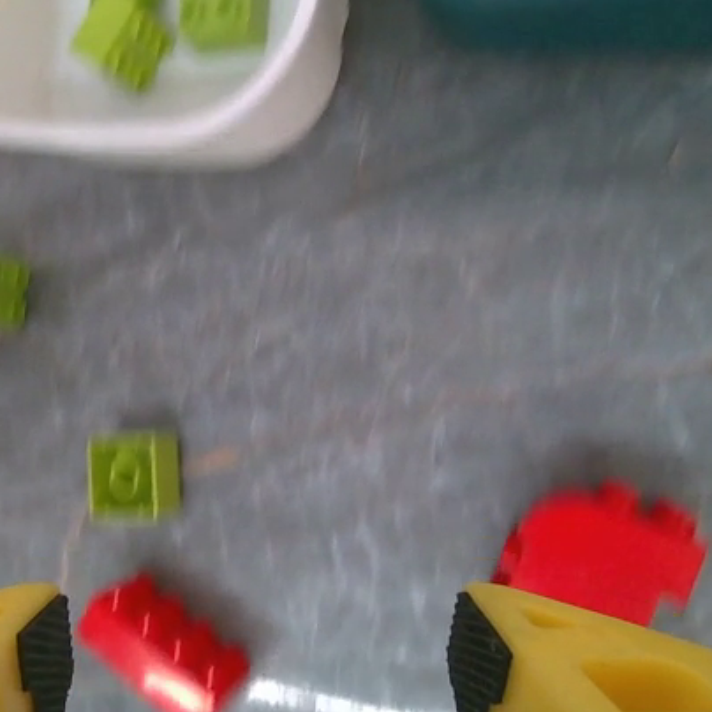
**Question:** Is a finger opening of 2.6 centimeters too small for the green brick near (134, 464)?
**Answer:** Yes.

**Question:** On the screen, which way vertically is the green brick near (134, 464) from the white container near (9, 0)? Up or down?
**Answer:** down

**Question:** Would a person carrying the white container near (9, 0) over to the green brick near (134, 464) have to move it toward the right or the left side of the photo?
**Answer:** right

